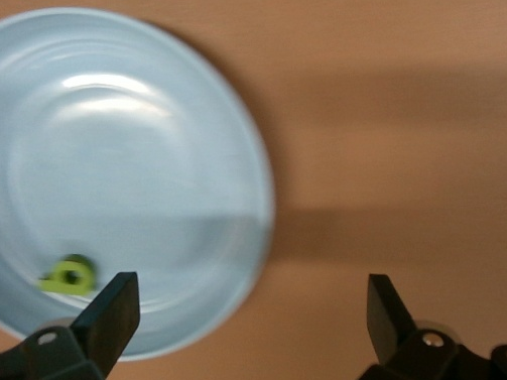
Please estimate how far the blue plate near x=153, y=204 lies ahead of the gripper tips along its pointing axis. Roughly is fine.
That'd be 3 inches.
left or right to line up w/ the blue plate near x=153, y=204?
I'm going with left.
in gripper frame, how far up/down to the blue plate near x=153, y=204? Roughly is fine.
Shift 1 inch up.
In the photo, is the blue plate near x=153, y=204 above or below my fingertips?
The blue plate near x=153, y=204 appears above the fingertips in the photo.
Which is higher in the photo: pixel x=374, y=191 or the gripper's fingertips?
Pixel x=374, y=191 is higher in the photo.
